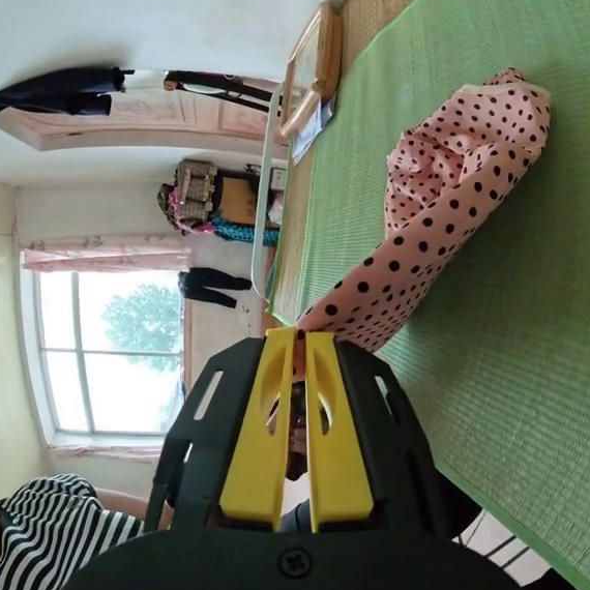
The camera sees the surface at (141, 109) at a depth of 1.7 metres.
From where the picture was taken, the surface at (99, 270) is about 3.2 metres away.
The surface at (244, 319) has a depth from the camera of 4.1 metres.
